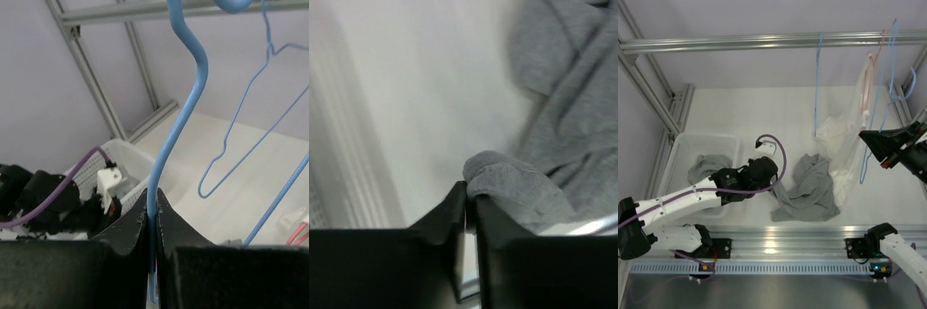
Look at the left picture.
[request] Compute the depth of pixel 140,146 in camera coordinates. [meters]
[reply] approx. 0.989 m
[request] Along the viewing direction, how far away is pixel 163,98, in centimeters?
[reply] approx. 115.2 cm
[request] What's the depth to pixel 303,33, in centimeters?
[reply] approx. 58.9 cm
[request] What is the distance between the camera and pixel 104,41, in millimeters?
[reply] approx. 922 mm
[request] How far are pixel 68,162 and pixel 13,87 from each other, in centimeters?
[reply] approx. 32.9 cm
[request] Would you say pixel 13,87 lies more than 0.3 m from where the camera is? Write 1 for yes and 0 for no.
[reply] 1
